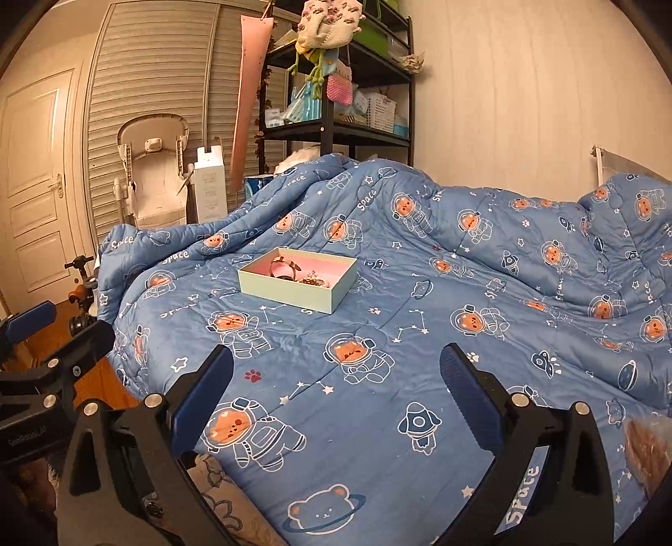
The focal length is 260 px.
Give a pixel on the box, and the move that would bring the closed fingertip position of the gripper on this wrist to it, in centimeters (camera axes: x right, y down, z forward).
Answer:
[294, 290], offset (-7.2, -0.3, 31.7)

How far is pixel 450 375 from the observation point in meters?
0.099

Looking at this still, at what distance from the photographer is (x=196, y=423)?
70 mm

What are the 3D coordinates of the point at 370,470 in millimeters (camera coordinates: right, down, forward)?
(33, 183, 183)

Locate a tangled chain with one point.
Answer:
(315, 279)

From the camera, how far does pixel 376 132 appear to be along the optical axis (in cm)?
114.5

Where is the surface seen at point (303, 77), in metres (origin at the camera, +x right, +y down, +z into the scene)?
(-0.287, -1.744, 1.847)

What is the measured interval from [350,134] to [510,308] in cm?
94.7

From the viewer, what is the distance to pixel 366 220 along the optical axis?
2.246ft

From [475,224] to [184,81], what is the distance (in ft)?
6.289

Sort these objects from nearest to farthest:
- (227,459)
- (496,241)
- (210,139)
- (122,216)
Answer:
(227,459)
(496,241)
(122,216)
(210,139)

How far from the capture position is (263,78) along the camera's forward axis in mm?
1032

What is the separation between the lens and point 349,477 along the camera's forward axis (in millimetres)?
177

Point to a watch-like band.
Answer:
(282, 269)

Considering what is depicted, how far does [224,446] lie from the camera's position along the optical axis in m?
0.197

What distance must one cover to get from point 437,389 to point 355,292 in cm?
26.8

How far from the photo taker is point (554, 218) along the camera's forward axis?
0.515m

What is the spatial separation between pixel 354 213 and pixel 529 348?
529 mm

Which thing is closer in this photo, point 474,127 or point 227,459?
point 227,459

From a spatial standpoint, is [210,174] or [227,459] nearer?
[227,459]
